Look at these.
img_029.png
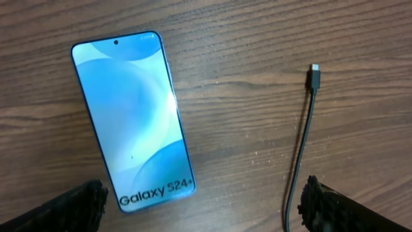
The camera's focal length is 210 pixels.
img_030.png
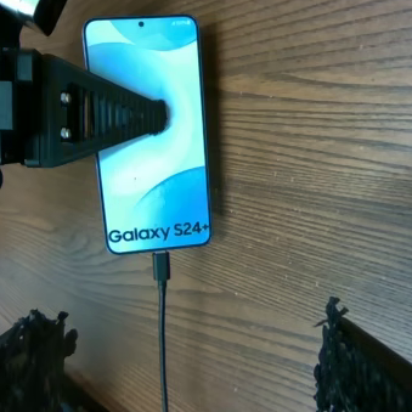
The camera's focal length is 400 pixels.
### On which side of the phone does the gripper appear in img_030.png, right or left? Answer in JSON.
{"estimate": "right"}

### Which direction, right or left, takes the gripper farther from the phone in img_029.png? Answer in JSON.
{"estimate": "right"}

